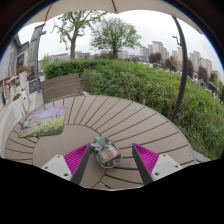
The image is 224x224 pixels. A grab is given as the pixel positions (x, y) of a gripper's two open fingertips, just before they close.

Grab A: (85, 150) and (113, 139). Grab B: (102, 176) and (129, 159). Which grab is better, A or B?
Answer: A

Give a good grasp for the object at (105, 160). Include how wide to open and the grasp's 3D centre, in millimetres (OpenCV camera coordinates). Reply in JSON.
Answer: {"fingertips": [[91, 160], [117, 147]], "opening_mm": 78, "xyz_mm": [-17, 107, 204]}

